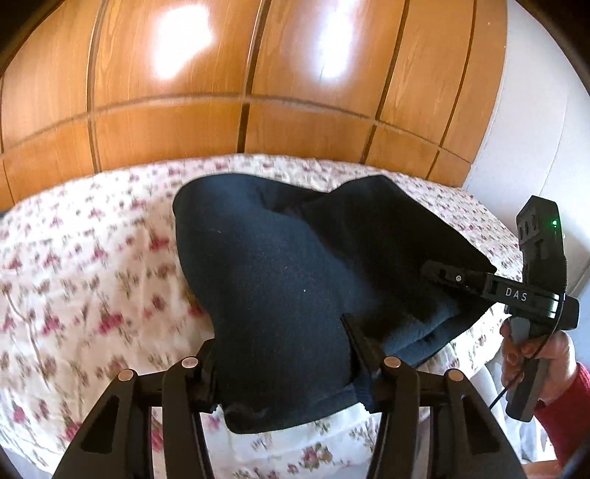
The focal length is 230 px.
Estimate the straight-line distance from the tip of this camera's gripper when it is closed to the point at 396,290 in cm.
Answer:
10.4

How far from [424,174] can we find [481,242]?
0.416m

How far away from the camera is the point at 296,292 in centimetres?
11.3

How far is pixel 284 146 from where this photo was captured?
0.542 meters

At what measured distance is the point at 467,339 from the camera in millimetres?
225

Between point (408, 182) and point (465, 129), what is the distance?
0.478 meters

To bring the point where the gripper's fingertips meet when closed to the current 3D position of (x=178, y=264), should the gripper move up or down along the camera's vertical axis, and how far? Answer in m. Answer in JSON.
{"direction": "up", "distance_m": 0.026}

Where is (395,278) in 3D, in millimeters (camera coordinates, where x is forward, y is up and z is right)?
(186, -19, 95)

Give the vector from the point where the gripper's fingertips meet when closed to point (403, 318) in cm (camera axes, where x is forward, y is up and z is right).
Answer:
(2.6, -1.3, 8.9)

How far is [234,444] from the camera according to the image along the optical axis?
0.125 metres

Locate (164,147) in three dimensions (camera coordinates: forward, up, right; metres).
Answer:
(0.434, 0.259, -0.296)

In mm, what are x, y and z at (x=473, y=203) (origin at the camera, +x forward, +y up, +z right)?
(721, 230, 793)

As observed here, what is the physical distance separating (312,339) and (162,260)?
0.216m

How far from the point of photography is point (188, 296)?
0.690ft

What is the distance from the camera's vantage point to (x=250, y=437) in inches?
5.22

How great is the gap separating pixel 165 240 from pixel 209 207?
152mm

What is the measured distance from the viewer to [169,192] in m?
0.342

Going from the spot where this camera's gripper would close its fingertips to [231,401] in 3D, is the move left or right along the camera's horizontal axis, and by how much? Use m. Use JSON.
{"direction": "left", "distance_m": 0.023}

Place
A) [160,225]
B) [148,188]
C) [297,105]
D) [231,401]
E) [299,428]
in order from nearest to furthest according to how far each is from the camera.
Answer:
[231,401]
[299,428]
[160,225]
[148,188]
[297,105]

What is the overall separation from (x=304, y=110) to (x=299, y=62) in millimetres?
134

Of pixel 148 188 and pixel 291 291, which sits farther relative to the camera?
pixel 148 188

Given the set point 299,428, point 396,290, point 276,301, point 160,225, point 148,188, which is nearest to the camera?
point 276,301

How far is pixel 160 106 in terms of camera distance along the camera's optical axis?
362 millimetres

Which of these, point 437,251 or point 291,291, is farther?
point 437,251

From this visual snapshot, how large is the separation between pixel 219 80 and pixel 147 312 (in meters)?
0.480

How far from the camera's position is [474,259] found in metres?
0.155

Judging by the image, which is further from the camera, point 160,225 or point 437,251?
point 160,225
